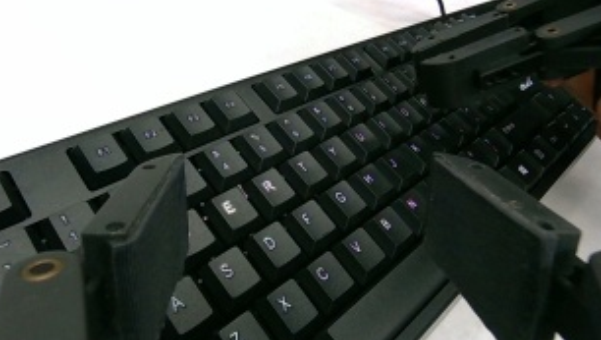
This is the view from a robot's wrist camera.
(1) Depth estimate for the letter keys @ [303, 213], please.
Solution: I'd say 16.1 centimeters.
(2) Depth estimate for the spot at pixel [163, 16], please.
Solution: I'd say 23.6 centimeters.
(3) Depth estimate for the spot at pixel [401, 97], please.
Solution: I'd say 23.3 centimeters.
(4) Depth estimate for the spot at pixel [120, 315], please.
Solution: I'd say 6.7 centimeters.
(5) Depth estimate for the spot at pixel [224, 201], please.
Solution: I'd say 15.1 centimeters.
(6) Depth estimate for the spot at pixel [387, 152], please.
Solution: I'd say 20.7 centimeters.
